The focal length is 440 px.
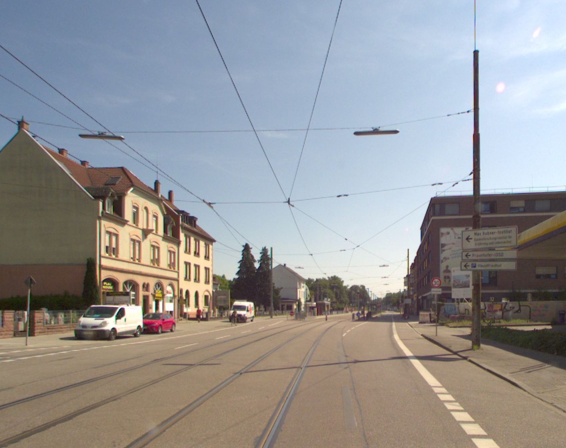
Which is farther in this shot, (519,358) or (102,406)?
(519,358)

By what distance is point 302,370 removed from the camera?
10646 mm

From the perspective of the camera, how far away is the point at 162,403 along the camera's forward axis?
278 inches

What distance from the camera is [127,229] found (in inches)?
1732

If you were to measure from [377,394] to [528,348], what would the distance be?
33.4 feet

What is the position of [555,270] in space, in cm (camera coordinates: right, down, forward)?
(3729, 582, 5515)

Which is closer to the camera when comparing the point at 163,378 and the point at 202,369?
the point at 163,378

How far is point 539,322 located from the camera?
29.0 meters

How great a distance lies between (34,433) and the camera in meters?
5.60

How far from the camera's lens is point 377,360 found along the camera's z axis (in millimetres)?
12436

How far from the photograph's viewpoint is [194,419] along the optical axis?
5929 millimetres

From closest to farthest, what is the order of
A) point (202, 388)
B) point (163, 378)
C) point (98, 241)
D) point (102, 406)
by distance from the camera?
point (102, 406) < point (202, 388) < point (163, 378) < point (98, 241)

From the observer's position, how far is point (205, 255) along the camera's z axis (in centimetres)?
6424

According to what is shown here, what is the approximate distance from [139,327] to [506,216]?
166 feet

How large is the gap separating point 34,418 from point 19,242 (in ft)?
124

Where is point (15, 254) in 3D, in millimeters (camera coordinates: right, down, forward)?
(-21411, 2868, 39933)

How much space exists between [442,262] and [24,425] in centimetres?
6024

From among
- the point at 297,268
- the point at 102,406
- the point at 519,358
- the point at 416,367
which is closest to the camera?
the point at 102,406

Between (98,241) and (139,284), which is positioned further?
(139,284)

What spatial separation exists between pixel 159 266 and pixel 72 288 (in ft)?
38.6

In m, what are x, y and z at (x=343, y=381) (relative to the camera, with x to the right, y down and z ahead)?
(1.25, 3.23, 8.72)

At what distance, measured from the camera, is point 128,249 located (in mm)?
43721

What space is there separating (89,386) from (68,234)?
33.1m
